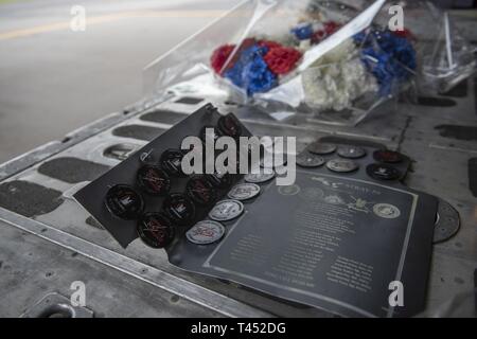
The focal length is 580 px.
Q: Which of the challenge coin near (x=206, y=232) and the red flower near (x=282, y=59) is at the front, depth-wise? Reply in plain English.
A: It looks like the challenge coin is nearer.
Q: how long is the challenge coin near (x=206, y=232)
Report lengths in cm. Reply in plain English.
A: I make the challenge coin near (x=206, y=232) about 4.5 cm.
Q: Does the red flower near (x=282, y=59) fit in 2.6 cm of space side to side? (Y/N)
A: N
